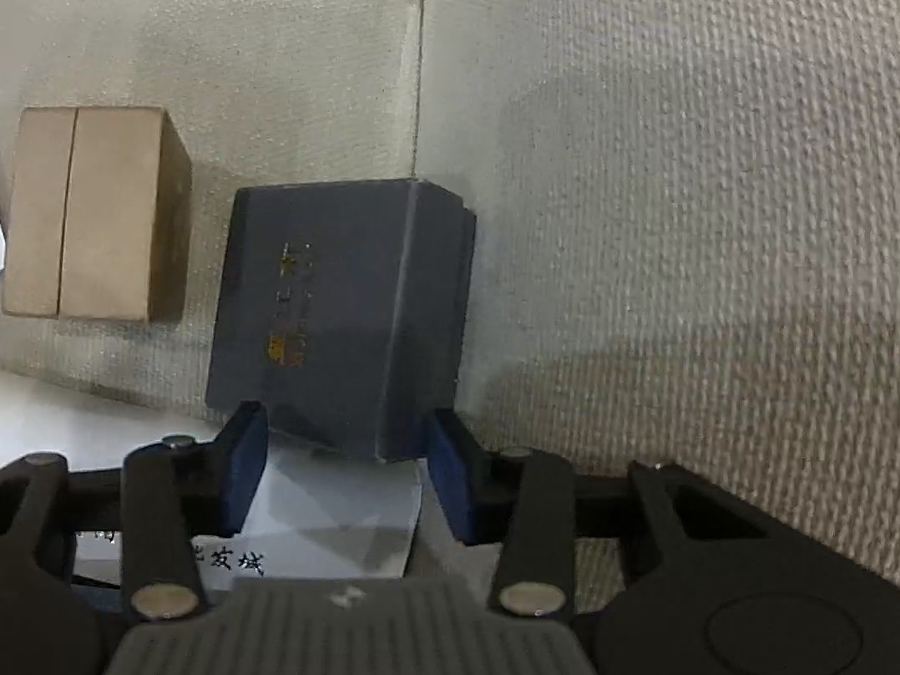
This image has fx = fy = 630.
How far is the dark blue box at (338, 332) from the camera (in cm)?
16.7
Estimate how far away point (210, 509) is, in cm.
8.7
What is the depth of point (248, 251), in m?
0.195
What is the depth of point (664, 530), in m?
0.067
